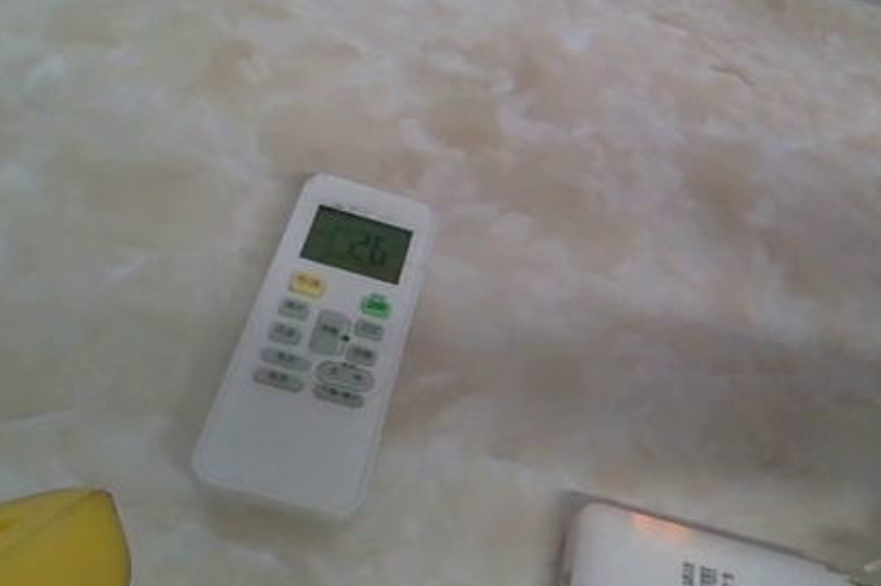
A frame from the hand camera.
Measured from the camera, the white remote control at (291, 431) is 273 mm away.
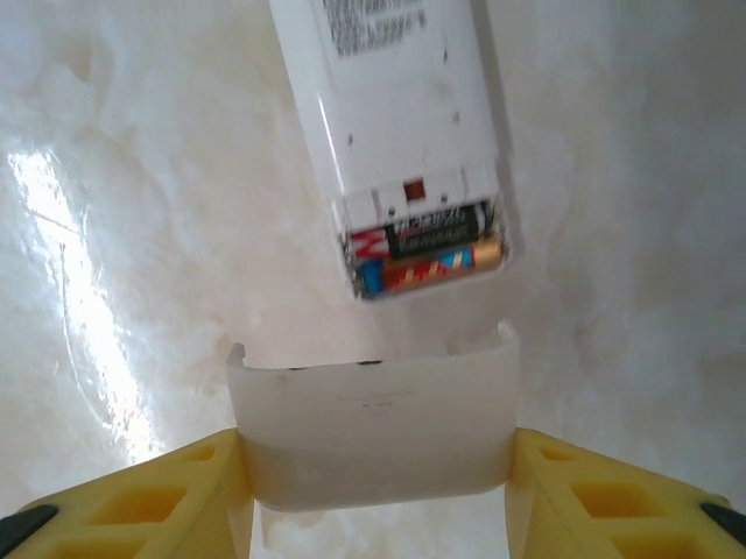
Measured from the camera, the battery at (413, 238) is 135 mm away.
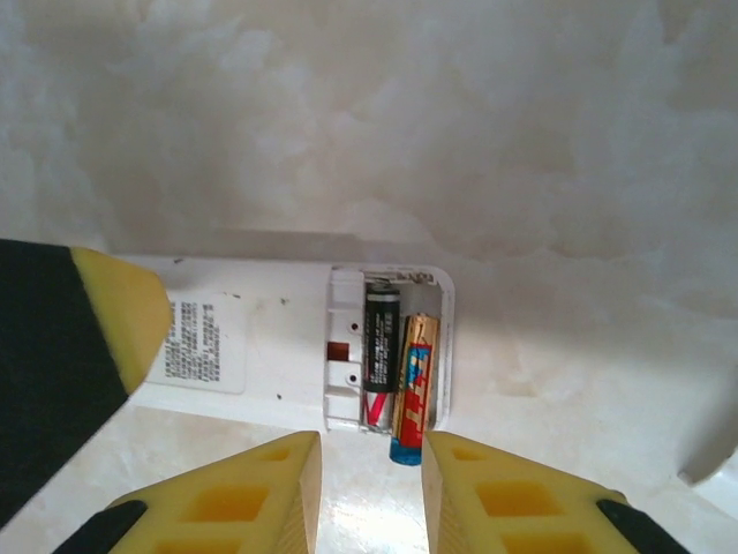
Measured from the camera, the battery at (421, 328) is 134 mm away.
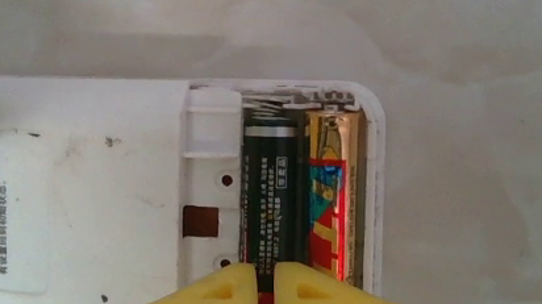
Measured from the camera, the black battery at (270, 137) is 93 mm away.
